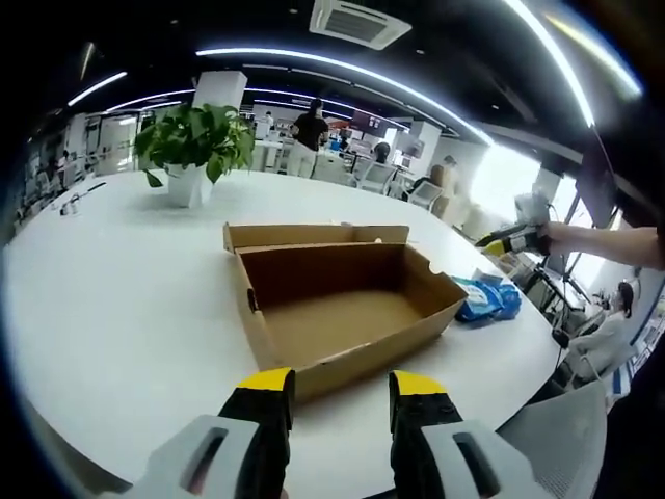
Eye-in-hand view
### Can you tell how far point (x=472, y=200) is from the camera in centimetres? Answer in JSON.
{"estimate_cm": 416.5}

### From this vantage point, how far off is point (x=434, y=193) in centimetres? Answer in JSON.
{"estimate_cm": 276.0}

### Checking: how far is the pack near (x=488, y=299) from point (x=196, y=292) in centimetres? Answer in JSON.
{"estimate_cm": 56.8}

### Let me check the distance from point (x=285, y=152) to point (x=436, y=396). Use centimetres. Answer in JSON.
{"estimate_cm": 315.6}

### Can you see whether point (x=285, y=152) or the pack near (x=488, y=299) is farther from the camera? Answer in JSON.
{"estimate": "point (x=285, y=152)"}

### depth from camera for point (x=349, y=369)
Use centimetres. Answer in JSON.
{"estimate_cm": 19.8}

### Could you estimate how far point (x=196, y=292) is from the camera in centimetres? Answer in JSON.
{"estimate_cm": 26.8}

